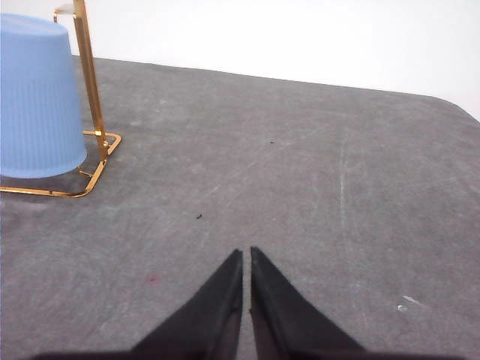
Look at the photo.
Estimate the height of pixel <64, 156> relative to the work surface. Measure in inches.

Roughly 2.0 inches

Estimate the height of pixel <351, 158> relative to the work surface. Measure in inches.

Roughly 0.0 inches

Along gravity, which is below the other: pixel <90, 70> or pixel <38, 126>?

Pixel <38, 126>

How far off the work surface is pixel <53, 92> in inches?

Roughly 4.1 inches

